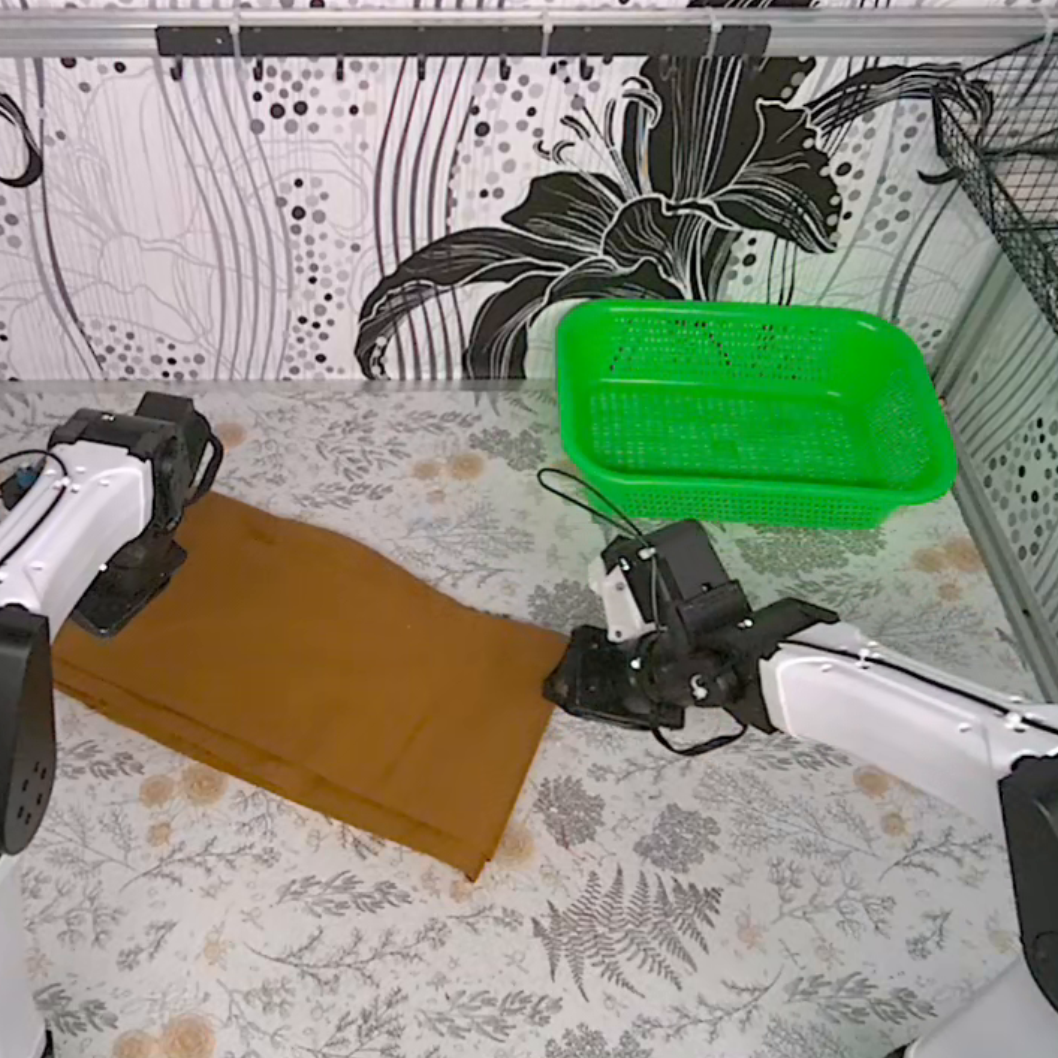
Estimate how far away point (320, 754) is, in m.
0.94
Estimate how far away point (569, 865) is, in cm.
89.1
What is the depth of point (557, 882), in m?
0.88
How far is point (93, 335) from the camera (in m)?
1.22
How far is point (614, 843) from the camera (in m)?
0.90
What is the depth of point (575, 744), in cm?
96.1
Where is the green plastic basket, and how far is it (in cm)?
(680, 413), 121.1 cm
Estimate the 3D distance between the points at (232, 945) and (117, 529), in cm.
38.3
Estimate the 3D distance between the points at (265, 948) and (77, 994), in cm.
14.6
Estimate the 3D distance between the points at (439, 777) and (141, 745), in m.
0.26
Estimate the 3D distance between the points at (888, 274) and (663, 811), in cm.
64.0
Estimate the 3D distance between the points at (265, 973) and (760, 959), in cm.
38.3
